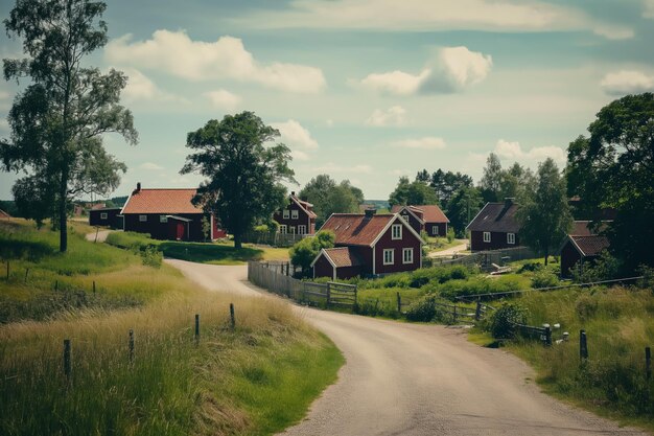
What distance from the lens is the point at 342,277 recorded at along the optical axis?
50.9m

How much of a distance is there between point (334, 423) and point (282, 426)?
135cm

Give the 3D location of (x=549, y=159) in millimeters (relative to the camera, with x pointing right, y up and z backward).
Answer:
(24598, 6482, -60469)

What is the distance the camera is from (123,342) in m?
15.2

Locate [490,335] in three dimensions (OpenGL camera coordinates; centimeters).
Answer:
(786, -562, -2623)

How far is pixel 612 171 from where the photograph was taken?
4394cm

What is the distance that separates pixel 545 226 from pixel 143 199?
53561 mm

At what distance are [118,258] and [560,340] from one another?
34167 millimetres

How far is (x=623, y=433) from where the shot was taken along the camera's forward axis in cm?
1302

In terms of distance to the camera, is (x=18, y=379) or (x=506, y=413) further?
(x=506, y=413)

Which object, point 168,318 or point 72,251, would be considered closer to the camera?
point 168,318

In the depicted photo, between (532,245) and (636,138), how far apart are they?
21301 millimetres

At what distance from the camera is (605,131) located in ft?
142

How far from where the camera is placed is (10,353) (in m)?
13.5

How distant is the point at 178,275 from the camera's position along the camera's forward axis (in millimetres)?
43031

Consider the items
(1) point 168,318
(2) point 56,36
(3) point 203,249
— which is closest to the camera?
(1) point 168,318

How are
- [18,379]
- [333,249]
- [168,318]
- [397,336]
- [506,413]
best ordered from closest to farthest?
[18,379] → [506,413] → [168,318] → [397,336] → [333,249]

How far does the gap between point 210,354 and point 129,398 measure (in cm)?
426

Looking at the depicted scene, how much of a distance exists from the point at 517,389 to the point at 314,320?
1566cm

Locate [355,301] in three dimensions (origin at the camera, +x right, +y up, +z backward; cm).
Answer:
(191, -555, -3625)

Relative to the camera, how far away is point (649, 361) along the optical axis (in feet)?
50.0

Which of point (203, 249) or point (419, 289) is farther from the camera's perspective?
point (203, 249)

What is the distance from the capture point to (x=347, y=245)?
54.5m
